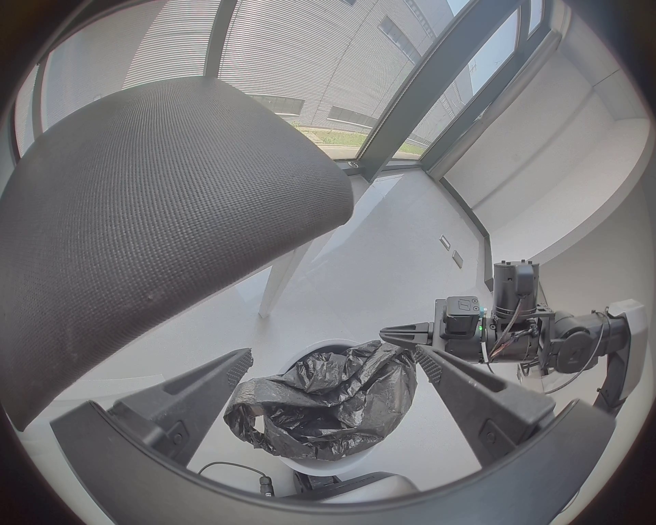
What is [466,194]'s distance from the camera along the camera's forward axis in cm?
195.7

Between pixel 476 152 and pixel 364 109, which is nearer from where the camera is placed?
pixel 364 109

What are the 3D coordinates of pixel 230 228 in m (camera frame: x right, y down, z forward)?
(-0.046, -0.016, 0.075)

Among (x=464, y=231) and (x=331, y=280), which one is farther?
(x=464, y=231)

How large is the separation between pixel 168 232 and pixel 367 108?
102.6 centimetres

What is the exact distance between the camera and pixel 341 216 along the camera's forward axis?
0.127 metres

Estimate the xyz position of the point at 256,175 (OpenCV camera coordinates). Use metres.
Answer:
(-0.043, -0.051, 0.093)

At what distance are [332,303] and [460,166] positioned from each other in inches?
101.76

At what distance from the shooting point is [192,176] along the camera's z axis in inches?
2.79

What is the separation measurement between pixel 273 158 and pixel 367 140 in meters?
1.103

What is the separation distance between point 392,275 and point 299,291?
0.433 m

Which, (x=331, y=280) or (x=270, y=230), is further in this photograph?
(x=331, y=280)

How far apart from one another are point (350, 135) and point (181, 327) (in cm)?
110.1

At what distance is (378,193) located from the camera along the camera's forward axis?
3.538 feet

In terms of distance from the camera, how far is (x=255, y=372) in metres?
0.389

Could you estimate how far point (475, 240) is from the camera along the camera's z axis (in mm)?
1696

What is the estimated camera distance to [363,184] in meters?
1.044

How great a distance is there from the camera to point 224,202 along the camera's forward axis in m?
0.077

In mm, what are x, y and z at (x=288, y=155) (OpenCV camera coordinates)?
(-30, -79, 116)

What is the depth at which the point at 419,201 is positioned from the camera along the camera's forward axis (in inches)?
53.59

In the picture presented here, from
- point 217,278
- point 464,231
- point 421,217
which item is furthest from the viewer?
point 464,231

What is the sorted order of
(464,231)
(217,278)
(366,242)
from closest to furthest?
(217,278) < (366,242) < (464,231)

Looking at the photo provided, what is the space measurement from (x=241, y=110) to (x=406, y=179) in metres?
1.672
